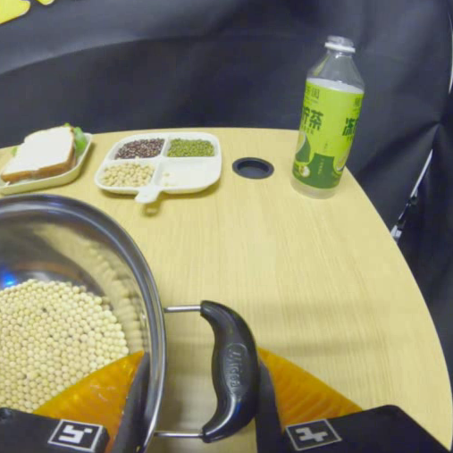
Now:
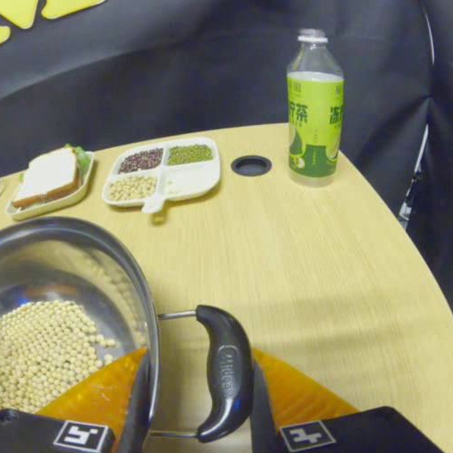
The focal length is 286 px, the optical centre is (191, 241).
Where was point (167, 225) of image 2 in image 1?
[159, 217]
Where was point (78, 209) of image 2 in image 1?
[69, 190]
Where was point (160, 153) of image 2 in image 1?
[160, 143]
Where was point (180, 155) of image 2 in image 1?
[181, 147]
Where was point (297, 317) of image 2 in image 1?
[285, 324]
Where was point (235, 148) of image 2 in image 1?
[238, 149]
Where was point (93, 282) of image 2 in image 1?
[83, 266]
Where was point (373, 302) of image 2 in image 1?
[363, 316]
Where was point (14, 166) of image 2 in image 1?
[9, 140]
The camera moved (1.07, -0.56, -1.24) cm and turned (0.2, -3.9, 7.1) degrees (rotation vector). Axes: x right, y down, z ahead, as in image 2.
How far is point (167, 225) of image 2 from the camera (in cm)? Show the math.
Same point in image 1: (159, 217)
Lens distortion: small
With the camera's turn undone = (159, 217) rotated by (-0.2, 3.9, -7.1) degrees = (176, 221)
Disparity in x = 176 − 167 = 9 px, too small to triangulate
Depth ≈ 33.1 cm
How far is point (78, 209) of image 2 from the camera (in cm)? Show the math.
Same point in image 1: (69, 190)
Lens distortion: too large to triangulate
Depth ≈ 39.4 cm
